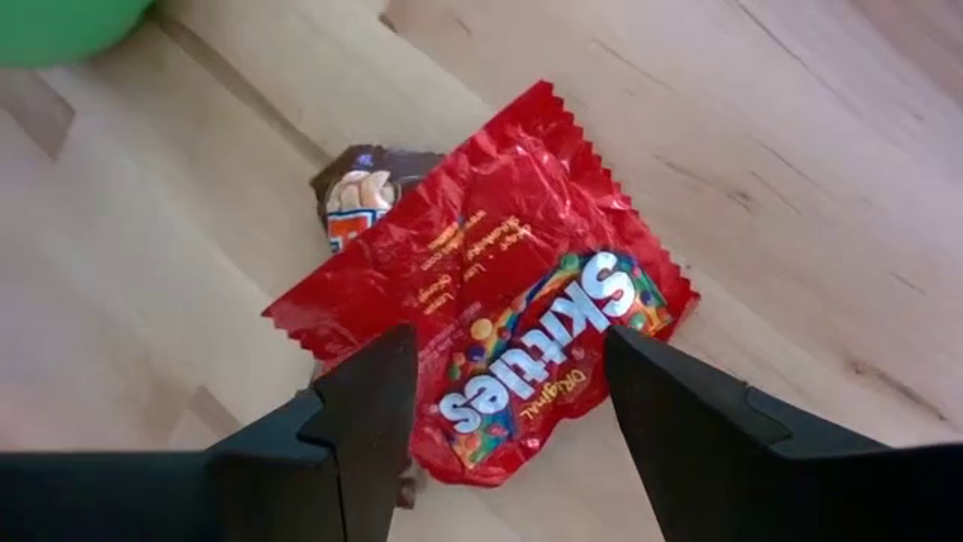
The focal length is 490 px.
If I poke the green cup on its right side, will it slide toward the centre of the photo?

no

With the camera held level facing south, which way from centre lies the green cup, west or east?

east

